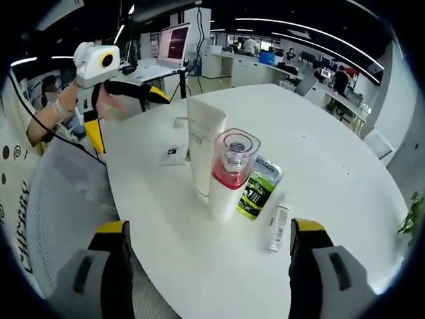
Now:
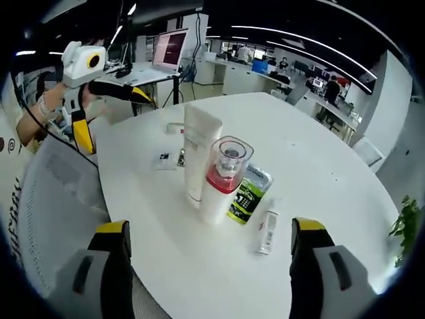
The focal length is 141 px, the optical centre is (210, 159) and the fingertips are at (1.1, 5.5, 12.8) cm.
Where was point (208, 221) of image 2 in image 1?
[216, 217]
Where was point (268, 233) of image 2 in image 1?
[278, 230]
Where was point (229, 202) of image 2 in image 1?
[238, 197]
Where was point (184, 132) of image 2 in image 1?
[189, 126]
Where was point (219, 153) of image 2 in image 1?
[224, 147]
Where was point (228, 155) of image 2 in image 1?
[234, 149]
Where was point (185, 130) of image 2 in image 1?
[189, 124]
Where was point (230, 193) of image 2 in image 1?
[237, 189]
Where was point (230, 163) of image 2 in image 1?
[236, 158]
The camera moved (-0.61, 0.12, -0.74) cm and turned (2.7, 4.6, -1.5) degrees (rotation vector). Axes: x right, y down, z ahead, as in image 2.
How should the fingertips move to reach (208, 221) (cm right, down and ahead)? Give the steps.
In image 1: (216, 217)
Lens distortion: small
Without the rotation = (216, 217) rotated by (-2.7, -4.6, 1.5) degrees = (203, 225)
Parallax in x = 203 - 208 = -5 px, too small to triangulate
Depth: about 23.2 cm
Right of the camera: about -0.4 cm
Down from the camera: about 10.9 cm
From the fingertips = (right, down, depth) - fingertips = (-0.4, 10.9, 23.2) - (1.1, 5.5, 12.8) = (-1.5, 5.4, 10.4) cm
Between the fingers? no
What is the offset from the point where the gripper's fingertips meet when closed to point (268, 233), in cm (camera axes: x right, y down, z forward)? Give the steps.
In image 1: (278, 230)
Lens distortion: too large to triangulate
Depth: about 20.4 cm
Right of the camera: about 10.0 cm
Down from the camera: about 12.8 cm
From the fingertips = (right, down, depth) - fingertips = (10.0, 12.8, 20.4) - (1.1, 5.5, 12.8) = (8.9, 7.3, 7.6) cm
Between the fingers? no
